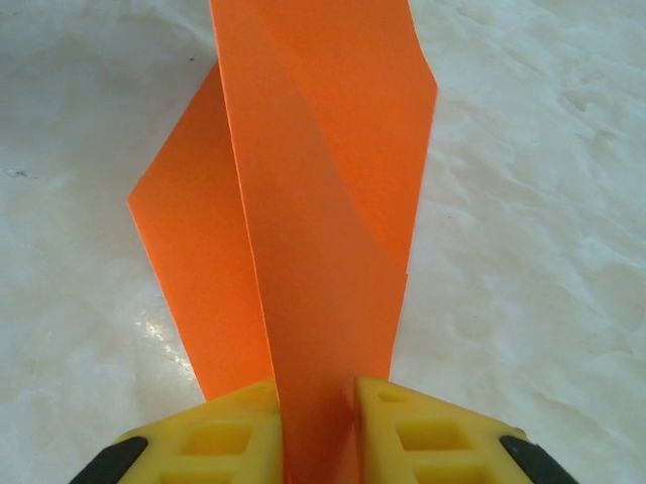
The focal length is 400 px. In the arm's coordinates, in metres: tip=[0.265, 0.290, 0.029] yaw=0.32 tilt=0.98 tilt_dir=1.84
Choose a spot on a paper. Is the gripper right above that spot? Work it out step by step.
Paper: pixel (303, 202)
Spot straight below the gripper: (325, 396)
Error right in the image ~ -0.007 m
Error up in the image ~ 0.039 m
Image right, in the arm's axes = (cos(yaw), sin(yaw)) = (cos(0.32), sin(0.32)) = (0.949, 0.315)
Image up, in the arm's axes = (-sin(yaw), cos(yaw)) = (-0.315, 0.949)
Move = error right * image right + error up * image up = -0.007 * (0.949, 0.315) + 0.039 * (-0.315, 0.949) = (-0.019, 0.035) m
Goal = tip + move = (0.265, 0.290) + (-0.019, 0.035) = (0.246, 0.325) m
Length of the move = sqrt((-0.019)**2 + 0.035**2) = 0.040 m
Lined up (within 0.02 m)? 0.040 >= 0.02, so no
